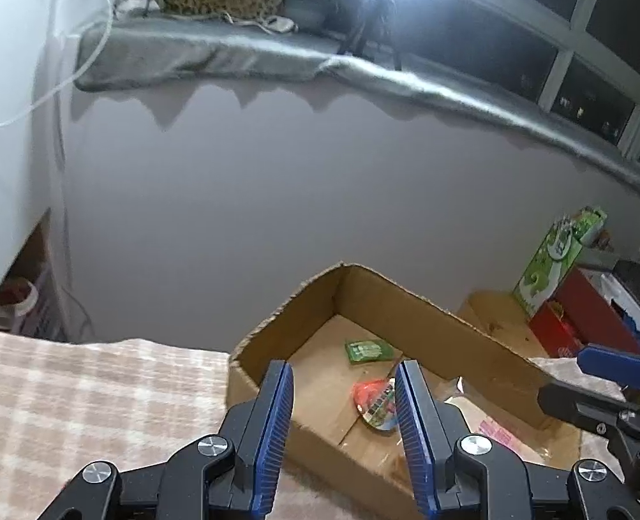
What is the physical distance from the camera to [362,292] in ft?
1.197

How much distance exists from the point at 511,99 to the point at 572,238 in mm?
649

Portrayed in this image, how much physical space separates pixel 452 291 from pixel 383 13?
2.137 feet

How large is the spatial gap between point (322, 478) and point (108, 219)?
62.0 cm

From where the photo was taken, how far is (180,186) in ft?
2.137

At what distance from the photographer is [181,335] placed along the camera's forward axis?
2.809 ft

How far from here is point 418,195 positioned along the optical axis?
29.11 inches

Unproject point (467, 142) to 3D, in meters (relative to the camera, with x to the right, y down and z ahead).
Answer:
(0.277, -0.225, 0.686)

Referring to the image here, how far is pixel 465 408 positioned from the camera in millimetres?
269

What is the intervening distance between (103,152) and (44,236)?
0.741 ft

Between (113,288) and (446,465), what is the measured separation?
823 mm

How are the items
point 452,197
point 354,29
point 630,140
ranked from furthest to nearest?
point 630,140
point 452,197
point 354,29

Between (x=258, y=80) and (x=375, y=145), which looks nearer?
(x=258, y=80)

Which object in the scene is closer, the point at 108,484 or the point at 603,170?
the point at 108,484

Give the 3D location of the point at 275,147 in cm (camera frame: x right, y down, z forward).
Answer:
(-7.5, -18.9, 64.2)

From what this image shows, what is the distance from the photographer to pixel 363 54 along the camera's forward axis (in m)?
0.694

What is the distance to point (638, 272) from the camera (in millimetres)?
885

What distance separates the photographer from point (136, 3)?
65.9 centimetres

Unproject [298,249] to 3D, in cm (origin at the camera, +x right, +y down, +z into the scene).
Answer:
(-4.3, -2.0, 77.0)

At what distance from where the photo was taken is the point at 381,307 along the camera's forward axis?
1.186 ft

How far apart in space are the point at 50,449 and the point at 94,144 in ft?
1.742

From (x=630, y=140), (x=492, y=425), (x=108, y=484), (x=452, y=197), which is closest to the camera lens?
(x=108, y=484)

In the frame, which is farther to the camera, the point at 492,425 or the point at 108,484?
the point at 492,425
